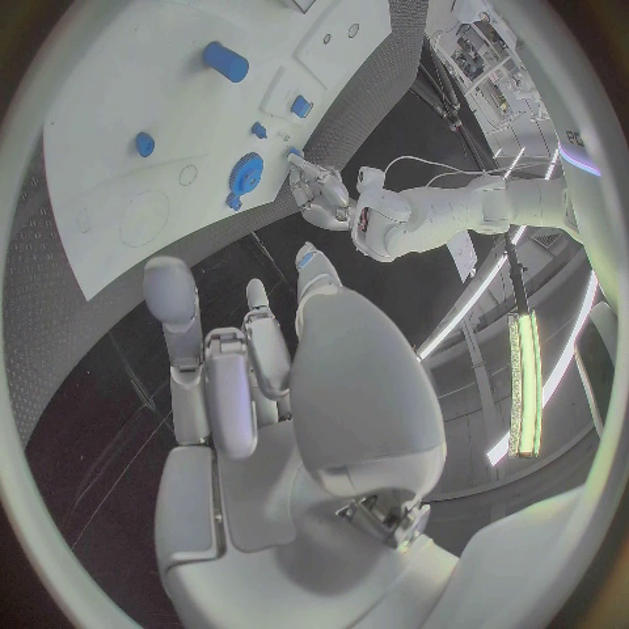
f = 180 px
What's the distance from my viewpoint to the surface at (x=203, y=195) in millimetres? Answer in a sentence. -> It's 202 millimetres away.
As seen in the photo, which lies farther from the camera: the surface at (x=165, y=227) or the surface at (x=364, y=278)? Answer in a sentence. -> It's the surface at (x=364, y=278).
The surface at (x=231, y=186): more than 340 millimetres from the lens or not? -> Nope
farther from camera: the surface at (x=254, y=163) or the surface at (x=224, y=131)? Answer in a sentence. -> It's the surface at (x=254, y=163).
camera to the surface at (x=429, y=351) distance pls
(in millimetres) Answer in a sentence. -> Its depth is about 1989 millimetres.
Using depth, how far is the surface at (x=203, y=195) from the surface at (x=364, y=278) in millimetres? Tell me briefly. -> 1016 millimetres
